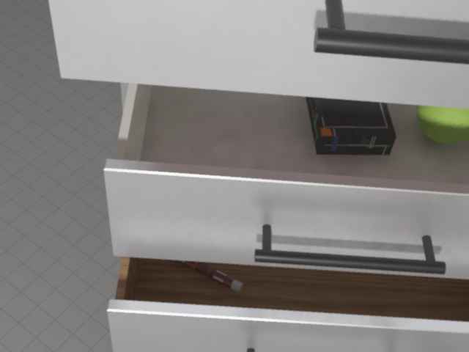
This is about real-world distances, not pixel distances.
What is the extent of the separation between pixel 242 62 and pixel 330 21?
0.06 metres

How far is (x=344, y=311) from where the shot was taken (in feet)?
2.47

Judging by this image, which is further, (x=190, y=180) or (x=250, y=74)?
(x=190, y=180)

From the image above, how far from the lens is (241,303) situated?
74.9 centimetres

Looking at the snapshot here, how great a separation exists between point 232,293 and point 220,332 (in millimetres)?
134

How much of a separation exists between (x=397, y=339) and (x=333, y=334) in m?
0.06

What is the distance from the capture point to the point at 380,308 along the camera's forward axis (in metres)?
0.76

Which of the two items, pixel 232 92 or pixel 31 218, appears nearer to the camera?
pixel 232 92

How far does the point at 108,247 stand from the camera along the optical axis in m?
0.80

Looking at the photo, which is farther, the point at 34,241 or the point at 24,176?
the point at 24,176

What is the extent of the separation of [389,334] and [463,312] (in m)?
0.19

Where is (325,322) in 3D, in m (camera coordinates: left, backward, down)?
(-0.082, -0.605, 0.133)

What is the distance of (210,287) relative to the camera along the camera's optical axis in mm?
759

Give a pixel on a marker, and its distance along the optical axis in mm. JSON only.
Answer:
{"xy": [213, 274], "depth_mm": 758}

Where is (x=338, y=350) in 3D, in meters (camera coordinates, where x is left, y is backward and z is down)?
(-0.101, -0.645, 0.169)

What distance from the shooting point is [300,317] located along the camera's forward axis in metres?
0.61

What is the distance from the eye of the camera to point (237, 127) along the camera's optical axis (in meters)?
0.73

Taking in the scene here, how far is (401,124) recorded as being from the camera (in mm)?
754
